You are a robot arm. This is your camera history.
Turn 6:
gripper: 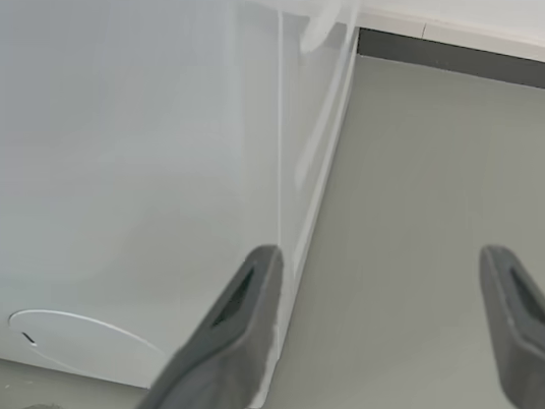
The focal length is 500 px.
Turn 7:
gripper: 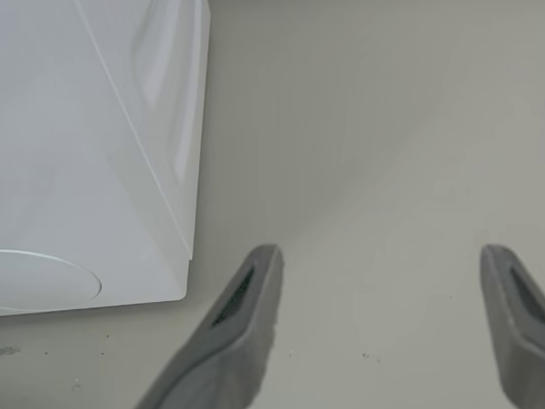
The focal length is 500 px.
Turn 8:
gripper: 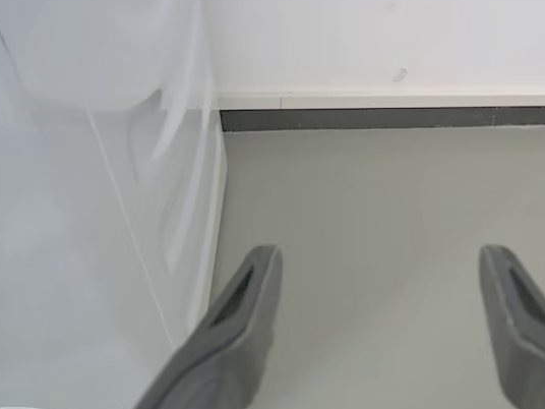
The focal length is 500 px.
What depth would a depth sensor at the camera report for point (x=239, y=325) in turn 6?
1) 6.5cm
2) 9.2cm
2)
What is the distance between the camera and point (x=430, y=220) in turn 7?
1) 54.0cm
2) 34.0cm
1)
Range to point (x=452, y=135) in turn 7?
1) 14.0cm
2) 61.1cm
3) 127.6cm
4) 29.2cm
2)
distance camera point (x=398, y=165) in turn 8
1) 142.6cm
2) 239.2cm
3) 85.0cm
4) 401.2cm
3)
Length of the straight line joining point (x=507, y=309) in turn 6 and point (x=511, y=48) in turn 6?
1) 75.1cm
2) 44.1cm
1)
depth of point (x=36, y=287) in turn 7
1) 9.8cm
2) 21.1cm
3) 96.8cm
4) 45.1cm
4)
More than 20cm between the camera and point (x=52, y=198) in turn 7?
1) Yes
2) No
1)
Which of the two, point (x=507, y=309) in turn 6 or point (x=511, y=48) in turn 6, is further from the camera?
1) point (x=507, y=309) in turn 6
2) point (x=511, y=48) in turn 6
2)
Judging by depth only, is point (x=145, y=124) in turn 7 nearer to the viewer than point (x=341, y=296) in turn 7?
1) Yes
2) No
1)
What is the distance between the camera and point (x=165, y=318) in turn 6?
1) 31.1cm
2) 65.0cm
1)
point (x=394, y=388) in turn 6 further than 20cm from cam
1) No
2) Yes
2)
